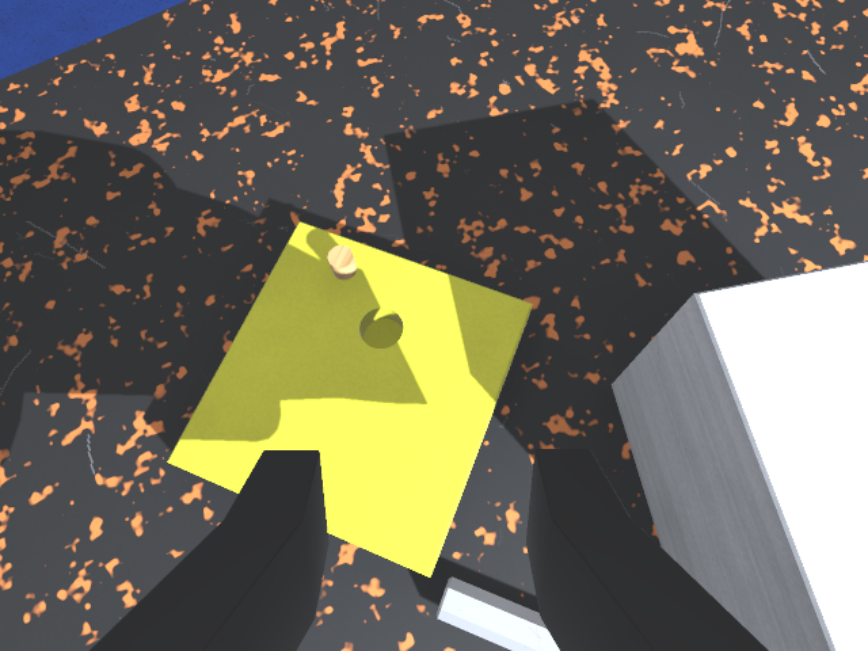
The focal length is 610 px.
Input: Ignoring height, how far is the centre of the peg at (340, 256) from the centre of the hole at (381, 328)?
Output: 0.8 inches
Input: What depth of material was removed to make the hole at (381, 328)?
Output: 0.3 inches
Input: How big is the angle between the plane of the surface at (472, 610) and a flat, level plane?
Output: 0 deg
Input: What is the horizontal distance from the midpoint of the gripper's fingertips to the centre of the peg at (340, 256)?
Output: 2.6 inches
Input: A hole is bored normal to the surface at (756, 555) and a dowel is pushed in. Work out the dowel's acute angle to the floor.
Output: 0 deg
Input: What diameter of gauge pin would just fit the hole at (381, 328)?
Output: 0.4 inches
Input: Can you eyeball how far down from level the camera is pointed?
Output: 69 deg
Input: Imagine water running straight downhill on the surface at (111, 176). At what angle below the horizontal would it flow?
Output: 0 deg
